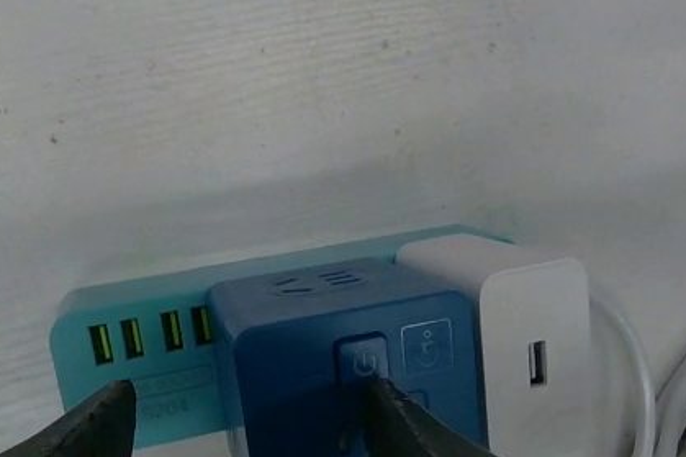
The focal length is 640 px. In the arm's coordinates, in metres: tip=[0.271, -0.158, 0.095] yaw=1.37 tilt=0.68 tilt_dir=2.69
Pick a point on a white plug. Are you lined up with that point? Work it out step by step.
White plug: at (529, 292)
Spot straight below the gripper: (252, 385)
Offset right in the image ≈ 0.070 m
Offset up in the image ≈ 0.020 m
Image right, in the arm's axes = (cos(yaw), sin(yaw)) = (cos(1.37), sin(1.37)) = (0.199, 0.980)
Image up, in the arm's axes = (-sin(yaw), cos(yaw)) = (-0.980, 0.199)
Move = offset right × image right + offset up × image up = 0.070 × (0.199, 0.980) + 0.020 × (-0.980, 0.199) = (-0.006, 0.073) m
Target = tip + move = (0.271, -0.158) + (-0.006, 0.073) = (0.265, -0.085) m
Distance to move = √((-0.006)² + 0.073²) = 0.073 m
Lined up (within 0.02 m)? 0.073 ≥ 0.02, so no
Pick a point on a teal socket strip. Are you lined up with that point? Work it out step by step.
Teal socket strip: at (143, 331)
Spot straight below the gripper: (252, 385)
Offset right in the image ≈ -0.025 m
Offset up in the image ≈ 0.000 m
Image right, in the arm's axes = (cos(yaw), sin(yaw)) = (cos(1.37), sin(1.37)) = (0.199, 0.980)
Image up, in the arm's axes = (-sin(yaw), cos(yaw)) = (-0.980, 0.199)
Move = offset right × image right + offset up × image up = -0.025 × (0.199, 0.980) + 0.000 × (-0.980, 0.199) = (-0.005, -0.025) m
Target = tip + move = (0.271, -0.158) + (-0.005, -0.025) = (0.266, -0.183) m
Distance to move = √((-0.005)² + (-0.025)²) = 0.025 m
Lined up (within 0.02 m)? 0.025 ≥ 0.02, so no
